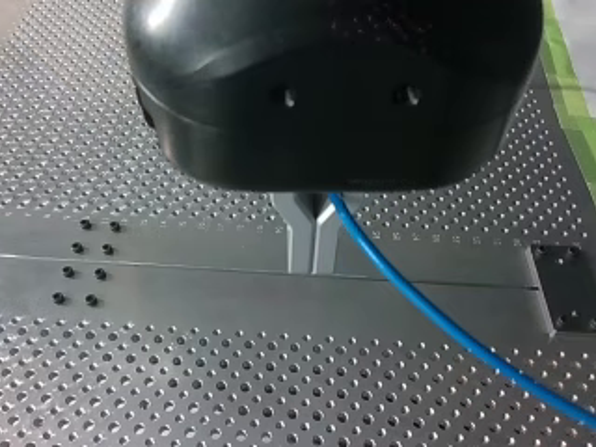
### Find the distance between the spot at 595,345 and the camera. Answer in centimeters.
Looking through the camera, the spot at 595,345 is about 51.2 centimeters away.

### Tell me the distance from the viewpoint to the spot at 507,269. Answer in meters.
The spot at 507,269 sits 0.564 meters from the camera.

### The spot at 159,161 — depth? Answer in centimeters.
The range from the camera to the spot at 159,161 is 64.3 centimeters.

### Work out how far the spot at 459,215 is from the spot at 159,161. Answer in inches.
The vector from the spot at 459,215 to the spot at 159,161 has a length of 13.2 inches.

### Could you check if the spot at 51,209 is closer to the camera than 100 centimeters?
Yes.

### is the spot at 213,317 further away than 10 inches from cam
Yes.

